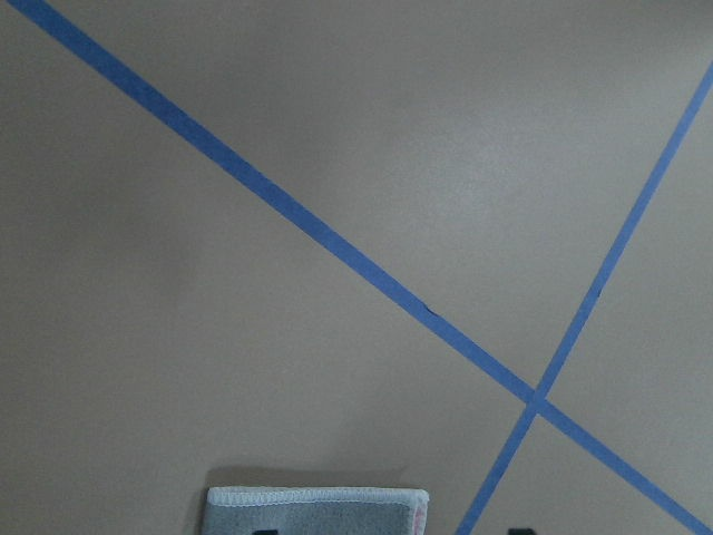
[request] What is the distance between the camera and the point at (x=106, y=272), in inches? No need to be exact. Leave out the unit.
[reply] 9
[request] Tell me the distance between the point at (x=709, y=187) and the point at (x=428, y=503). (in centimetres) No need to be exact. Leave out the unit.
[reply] 30
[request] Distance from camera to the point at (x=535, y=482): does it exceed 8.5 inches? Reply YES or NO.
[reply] YES
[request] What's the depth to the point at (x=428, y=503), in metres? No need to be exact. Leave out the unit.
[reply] 0.30
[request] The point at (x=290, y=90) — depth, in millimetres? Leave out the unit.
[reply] 260
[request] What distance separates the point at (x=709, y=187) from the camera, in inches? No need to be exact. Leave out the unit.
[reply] 15
